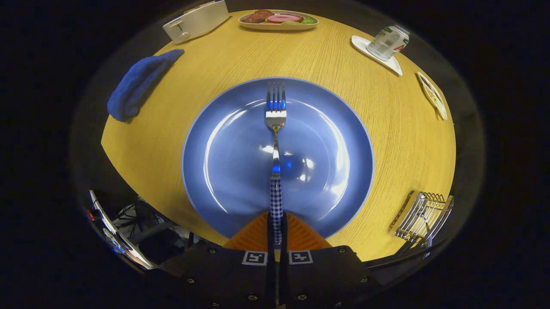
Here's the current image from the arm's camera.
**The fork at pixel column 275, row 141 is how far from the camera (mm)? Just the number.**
146

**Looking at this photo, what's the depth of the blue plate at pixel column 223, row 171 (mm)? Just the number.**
150

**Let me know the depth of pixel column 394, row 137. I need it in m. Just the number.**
0.163

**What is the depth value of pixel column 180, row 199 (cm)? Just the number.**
15.4

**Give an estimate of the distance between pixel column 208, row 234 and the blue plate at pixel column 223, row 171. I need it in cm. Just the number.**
11.3

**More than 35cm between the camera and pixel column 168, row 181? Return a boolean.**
False

